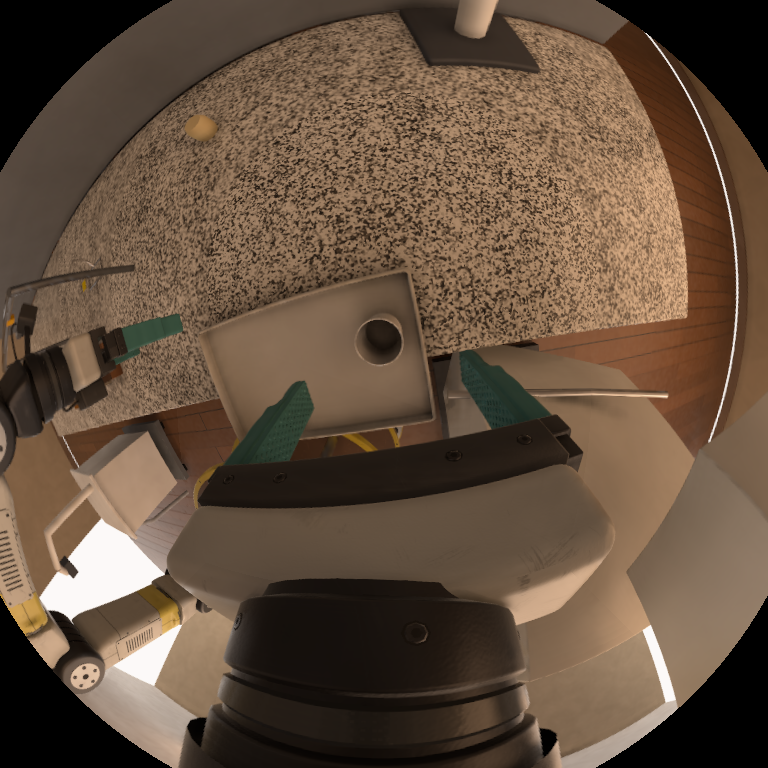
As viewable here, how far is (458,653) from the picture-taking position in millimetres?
21

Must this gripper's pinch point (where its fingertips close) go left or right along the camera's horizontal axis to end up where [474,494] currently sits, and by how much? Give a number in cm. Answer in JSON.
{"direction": "right", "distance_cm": 2.0}

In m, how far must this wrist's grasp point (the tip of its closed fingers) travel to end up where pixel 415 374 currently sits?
0.30

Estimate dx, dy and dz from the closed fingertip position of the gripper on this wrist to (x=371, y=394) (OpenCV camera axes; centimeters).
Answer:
(-2.3, 2.2, 31.7)

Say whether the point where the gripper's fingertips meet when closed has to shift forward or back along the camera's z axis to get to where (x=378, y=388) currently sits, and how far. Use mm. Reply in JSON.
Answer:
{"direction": "forward", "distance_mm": 312}

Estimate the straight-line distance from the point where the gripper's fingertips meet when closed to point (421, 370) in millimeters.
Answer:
301

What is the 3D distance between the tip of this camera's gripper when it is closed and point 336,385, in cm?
32.8

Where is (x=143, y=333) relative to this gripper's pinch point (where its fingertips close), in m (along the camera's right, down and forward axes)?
(-0.255, -0.052, 0.009)

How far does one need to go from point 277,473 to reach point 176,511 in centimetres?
340.8

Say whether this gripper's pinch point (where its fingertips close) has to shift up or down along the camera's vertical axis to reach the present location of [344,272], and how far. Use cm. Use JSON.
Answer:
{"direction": "up", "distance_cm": 19.1}

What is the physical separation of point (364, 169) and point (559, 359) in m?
0.61

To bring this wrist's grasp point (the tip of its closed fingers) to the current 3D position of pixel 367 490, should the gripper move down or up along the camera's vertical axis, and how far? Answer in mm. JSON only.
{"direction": "down", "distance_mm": 28}

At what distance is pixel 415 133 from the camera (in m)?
0.32

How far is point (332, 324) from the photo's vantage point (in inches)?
18.01

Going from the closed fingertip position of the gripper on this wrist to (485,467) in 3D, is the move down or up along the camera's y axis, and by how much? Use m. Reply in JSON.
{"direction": "down", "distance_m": 0.023}

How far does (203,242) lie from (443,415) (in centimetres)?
122.8

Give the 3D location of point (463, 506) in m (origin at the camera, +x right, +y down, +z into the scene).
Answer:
(0.017, 0.026, 0.050)

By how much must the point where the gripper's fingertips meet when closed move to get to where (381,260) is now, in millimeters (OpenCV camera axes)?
(-4, -208, 230)

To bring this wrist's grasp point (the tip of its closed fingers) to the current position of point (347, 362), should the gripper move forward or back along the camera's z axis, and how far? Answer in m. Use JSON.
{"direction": "forward", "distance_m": 0.297}

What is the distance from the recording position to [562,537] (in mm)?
35
